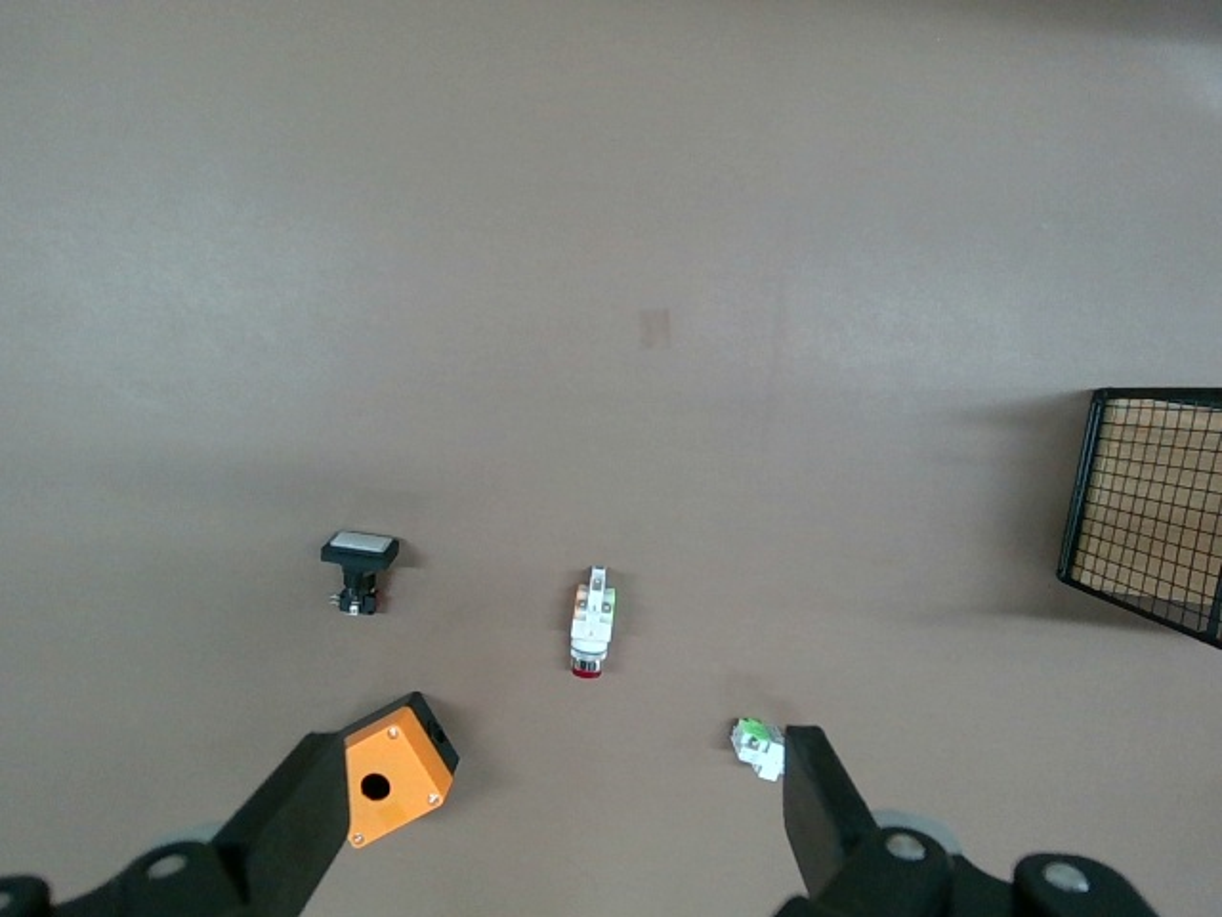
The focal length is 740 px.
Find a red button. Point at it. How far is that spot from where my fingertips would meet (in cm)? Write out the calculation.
Where the fingertips would meet: pixel (570, 746), depth: about 16.4 cm
Red button: pixel (592, 629), depth: about 55.9 cm
Forward = object depth - fingertip depth = 55.9 - 16.4 = 39.5 cm
Right of the fingertips: about -0.8 cm
Down from the fingertips: about 6.0 cm
Total distance = sqrt(forward^2 + right^2 + down^2) = sqrt(39.5^2 + (-0.8)^2 + 6.0^2) = 40.0 cm
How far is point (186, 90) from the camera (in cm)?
54.4
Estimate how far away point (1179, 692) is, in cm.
61.0
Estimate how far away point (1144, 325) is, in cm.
57.5
